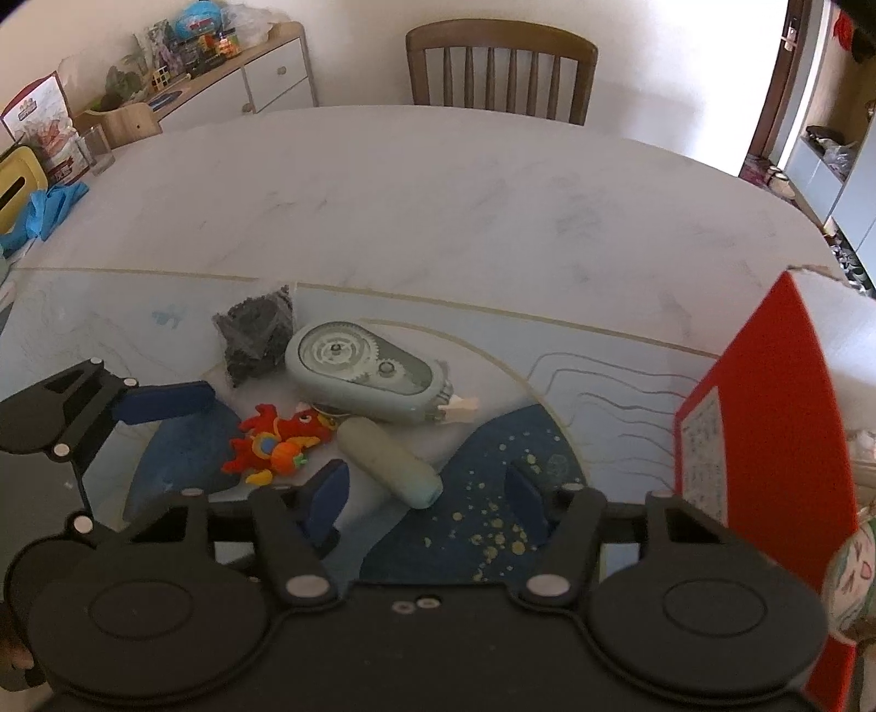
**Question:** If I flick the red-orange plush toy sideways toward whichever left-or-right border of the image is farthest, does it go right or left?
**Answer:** right

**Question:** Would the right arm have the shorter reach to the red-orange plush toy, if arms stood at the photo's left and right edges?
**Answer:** no

